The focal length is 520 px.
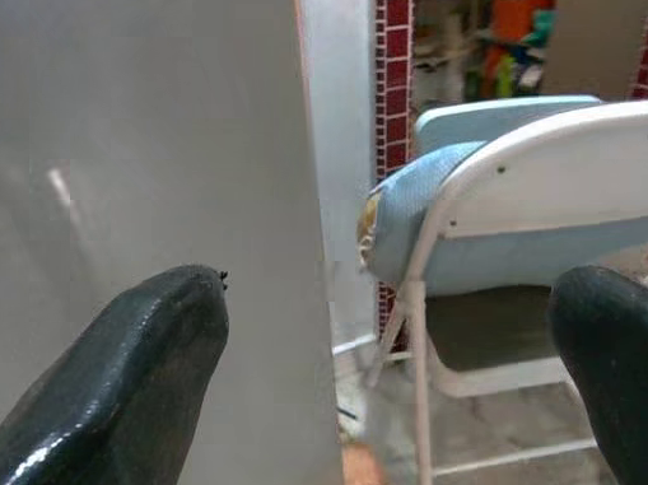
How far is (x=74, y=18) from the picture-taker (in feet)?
1.066

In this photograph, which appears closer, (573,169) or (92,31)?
(92,31)

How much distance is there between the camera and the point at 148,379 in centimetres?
6.8

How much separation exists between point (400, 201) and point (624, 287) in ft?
1.734

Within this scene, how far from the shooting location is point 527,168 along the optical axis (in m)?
0.496

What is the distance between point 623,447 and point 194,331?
0.070m

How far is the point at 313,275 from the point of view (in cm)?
51.3

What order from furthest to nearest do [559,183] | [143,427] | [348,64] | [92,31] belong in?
1. [348,64]
2. [559,183]
3. [92,31]
4. [143,427]

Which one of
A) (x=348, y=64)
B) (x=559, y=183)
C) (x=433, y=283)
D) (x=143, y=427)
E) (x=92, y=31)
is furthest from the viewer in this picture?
(x=348, y=64)

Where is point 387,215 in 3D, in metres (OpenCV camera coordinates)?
(0.076, -0.031, 0.617)

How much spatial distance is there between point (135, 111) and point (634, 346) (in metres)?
0.354

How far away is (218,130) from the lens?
1.314 ft

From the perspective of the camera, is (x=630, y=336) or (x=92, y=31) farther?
(x=92, y=31)

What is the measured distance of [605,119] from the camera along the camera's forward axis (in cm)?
46.4

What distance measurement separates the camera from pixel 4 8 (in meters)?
0.307

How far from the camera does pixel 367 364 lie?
1.239 m

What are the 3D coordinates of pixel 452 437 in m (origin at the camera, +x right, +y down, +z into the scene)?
(0.264, 0.401, 1.044)

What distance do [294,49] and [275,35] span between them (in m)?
0.019

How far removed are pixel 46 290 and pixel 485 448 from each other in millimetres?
903

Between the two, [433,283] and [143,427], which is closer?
[143,427]

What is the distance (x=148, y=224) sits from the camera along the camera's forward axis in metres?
0.403

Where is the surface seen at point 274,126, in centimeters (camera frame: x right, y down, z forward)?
(-3.9, -9.2, 42.4)

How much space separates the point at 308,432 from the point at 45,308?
341 mm
